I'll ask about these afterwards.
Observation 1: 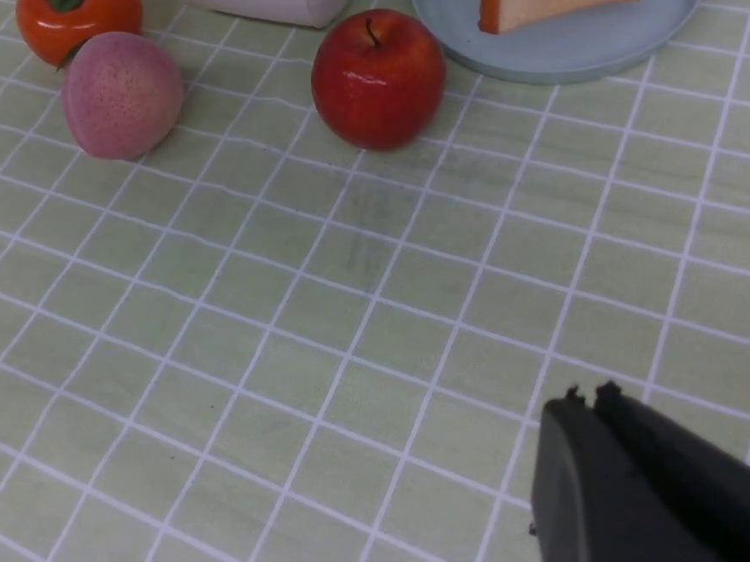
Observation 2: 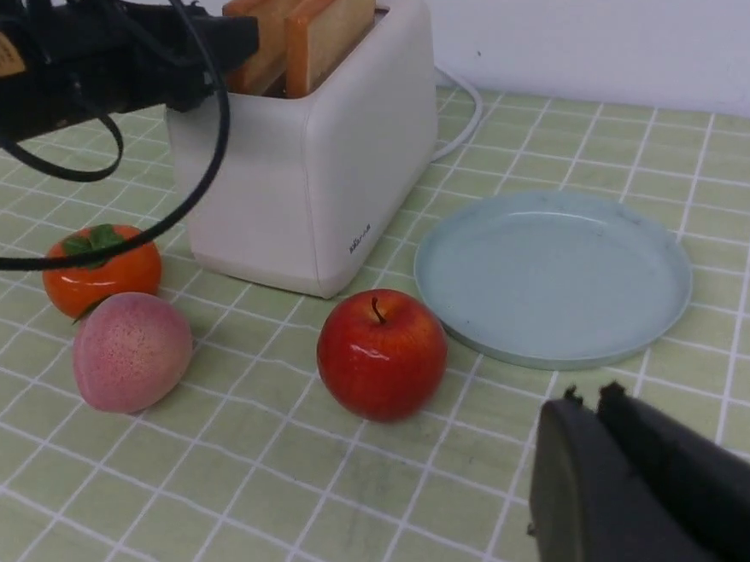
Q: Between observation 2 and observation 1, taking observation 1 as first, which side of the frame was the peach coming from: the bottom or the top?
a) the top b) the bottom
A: a
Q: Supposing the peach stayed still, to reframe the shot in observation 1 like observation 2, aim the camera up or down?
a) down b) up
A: b
